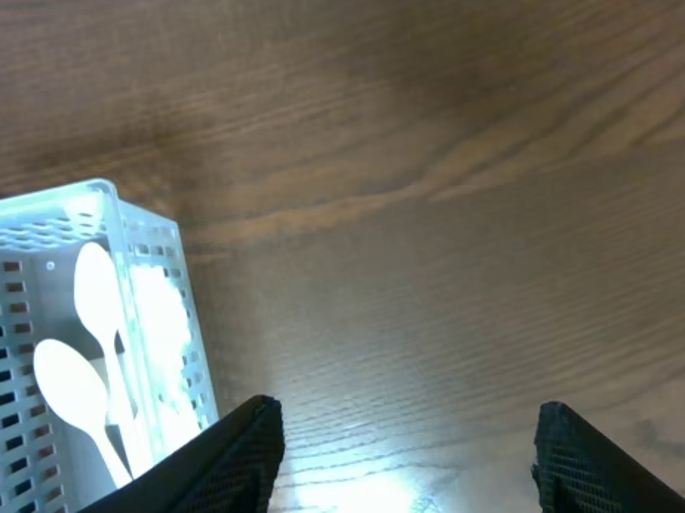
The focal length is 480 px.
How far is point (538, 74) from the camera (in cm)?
33.0
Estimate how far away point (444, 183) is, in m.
0.328
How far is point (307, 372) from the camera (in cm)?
32.4
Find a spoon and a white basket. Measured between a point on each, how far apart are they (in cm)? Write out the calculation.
Spoon: at (70, 381), depth: about 30.3 cm
White basket: at (22, 472), depth: about 28.7 cm
Offset in the image plane: about 5.3 cm
Depth offset = 30.3 - 28.7 = 1.6 cm
Straight-line distance = sqrt(offset in the image plane^2 + depth offset^2) = sqrt(5.3^2 + 1.6^2) = 5.5 cm
